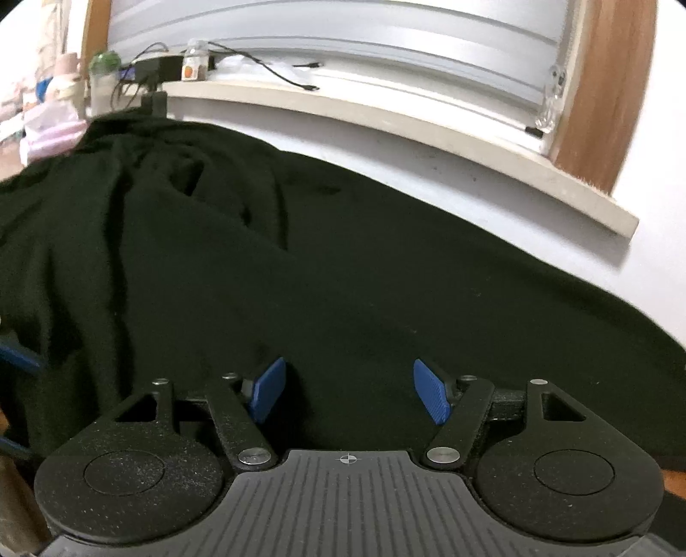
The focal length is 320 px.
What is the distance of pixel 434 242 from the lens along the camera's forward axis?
1.005 ft

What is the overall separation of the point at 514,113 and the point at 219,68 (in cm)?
53.6

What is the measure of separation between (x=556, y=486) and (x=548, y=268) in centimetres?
32.5

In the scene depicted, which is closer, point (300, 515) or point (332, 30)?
point (300, 515)

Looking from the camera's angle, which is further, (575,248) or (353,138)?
(353,138)

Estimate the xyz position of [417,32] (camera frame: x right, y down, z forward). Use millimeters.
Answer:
(95, -361, 344)

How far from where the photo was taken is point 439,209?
36.0cm

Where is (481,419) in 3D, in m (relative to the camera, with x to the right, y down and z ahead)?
(0.031, 0.032, 0.068)

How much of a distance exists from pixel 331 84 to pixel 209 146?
0.746ft

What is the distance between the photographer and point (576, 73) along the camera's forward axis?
0.23m

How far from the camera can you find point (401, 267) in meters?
0.27

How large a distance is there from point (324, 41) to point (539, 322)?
1.653 ft

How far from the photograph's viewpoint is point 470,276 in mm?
276

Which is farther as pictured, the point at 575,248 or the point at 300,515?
the point at 575,248

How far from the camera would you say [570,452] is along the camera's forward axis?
0.170 ft

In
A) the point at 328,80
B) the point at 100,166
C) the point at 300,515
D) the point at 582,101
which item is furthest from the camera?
the point at 328,80

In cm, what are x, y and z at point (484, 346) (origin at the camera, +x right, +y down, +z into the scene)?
(9.6, 4.4, 21.4)

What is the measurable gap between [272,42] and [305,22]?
8.0 cm

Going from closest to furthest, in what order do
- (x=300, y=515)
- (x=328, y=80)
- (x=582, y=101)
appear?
1. (x=300, y=515)
2. (x=582, y=101)
3. (x=328, y=80)

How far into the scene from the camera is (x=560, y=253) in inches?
12.92

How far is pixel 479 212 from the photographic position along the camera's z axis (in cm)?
36.2

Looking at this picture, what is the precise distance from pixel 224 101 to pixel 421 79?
333mm

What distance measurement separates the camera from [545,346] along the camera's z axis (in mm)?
220
